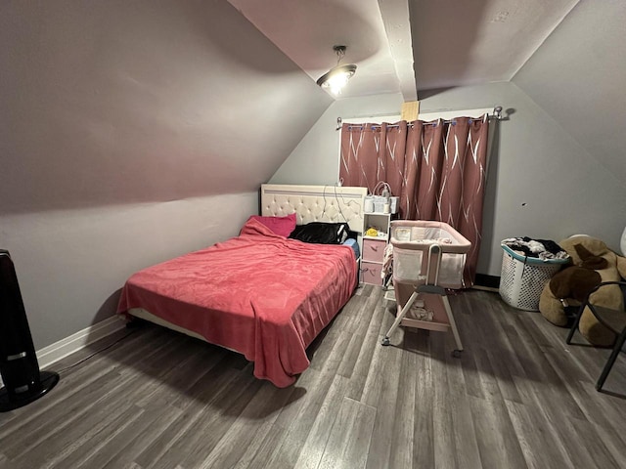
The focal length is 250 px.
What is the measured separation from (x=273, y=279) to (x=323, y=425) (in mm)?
1020

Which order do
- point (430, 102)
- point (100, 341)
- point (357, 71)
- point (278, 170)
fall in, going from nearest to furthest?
point (100, 341), point (357, 71), point (430, 102), point (278, 170)

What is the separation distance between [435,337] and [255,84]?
2.75 m

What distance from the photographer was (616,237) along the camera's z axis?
2594mm

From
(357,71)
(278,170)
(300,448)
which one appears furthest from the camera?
(278,170)

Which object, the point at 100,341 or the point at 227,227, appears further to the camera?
the point at 227,227

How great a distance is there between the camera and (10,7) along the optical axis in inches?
39.8

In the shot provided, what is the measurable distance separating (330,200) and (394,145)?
1.08 metres

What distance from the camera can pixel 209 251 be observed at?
2818 mm

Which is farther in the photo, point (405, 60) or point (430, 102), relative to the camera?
point (430, 102)

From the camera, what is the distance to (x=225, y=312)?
66.0 inches

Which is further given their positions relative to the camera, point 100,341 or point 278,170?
point 278,170

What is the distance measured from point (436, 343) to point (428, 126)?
2.42m

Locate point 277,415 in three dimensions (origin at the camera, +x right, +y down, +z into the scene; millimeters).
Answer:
(-210, 1065, 1471)

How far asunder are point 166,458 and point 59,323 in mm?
1445

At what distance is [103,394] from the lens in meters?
1.61

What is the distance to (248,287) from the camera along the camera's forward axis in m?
1.90

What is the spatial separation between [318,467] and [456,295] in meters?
2.51

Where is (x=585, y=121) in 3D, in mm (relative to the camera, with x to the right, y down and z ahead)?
(2465, -1022, 2268)

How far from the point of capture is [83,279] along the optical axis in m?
2.03

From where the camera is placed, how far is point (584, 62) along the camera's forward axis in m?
1.78

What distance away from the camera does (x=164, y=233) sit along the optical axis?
2.62m

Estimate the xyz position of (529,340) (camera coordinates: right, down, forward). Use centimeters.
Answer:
(187, 91, 216)
